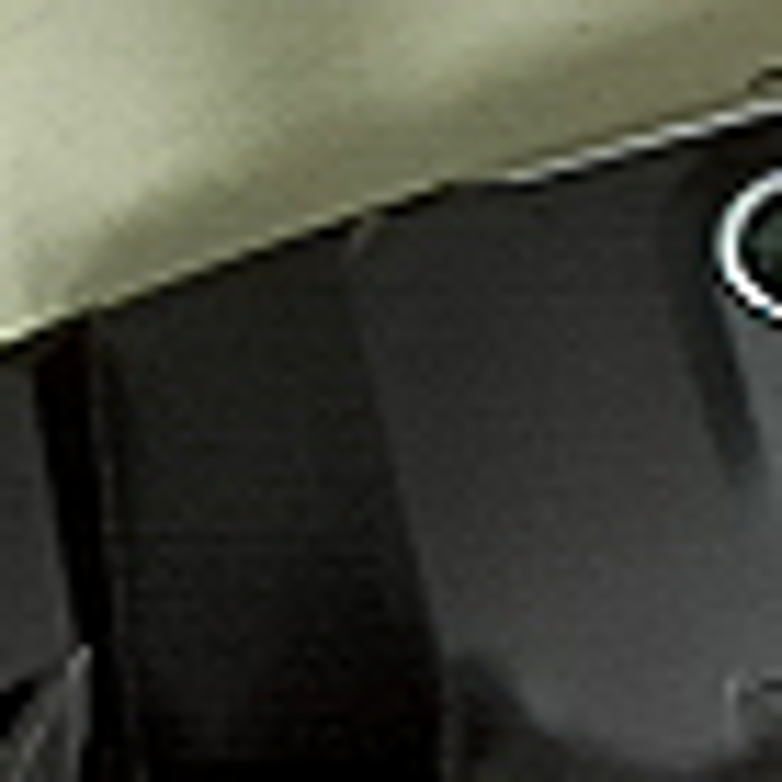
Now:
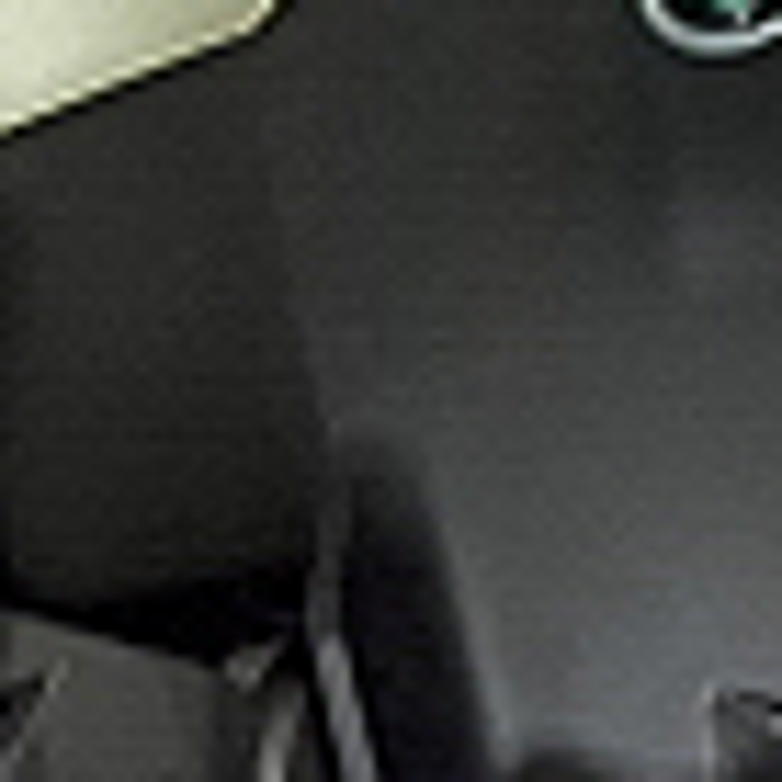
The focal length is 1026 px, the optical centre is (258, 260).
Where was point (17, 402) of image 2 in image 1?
[147, 565]
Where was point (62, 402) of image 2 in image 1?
[189, 568]
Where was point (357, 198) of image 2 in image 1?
[459, 426]
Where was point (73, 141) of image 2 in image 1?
[182, 316]
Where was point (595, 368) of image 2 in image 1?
[690, 601]
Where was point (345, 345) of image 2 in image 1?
[456, 564]
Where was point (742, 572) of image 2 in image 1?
out of view
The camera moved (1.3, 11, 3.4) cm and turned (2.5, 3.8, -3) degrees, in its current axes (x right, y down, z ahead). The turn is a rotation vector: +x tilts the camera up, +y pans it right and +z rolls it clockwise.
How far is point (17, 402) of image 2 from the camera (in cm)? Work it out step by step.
Match in image 1: (147, 565)
Lens distortion: small
Without the rotation = (147, 565) rotated by (-2.5, -3.8, 3) degrees = (58, 610)
Shift in y = 610 - 402 = 208 px
Pixels from centre = 610 - 260 = 350 px
Depth = (focal length × move down - pixels from centre × move ahead) / shift = (1026 × 11 - 350 × 3.4) / 208 = (11286 - 1190) / 208 = 10096 / 208 = 48.5 cm
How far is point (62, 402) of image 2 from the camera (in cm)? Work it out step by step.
Match in image 1: (189, 568)
Lens distortion: small
Without the rotation = (189, 568) rotated by (-2.5, -3.8, 3) degrees = (101, 614)
Shift in y = 614 - 402 = 212 px
Pixels from centre = 614 - 260 = 354 px
Depth = (focal length × move down - pixels from centre × move ahead) / shift = (1026 × 11 - 354 × 3.4) / 212 = (11286 - 1203.6) / 212 = 10082.4 / 212 = 47.6 cm
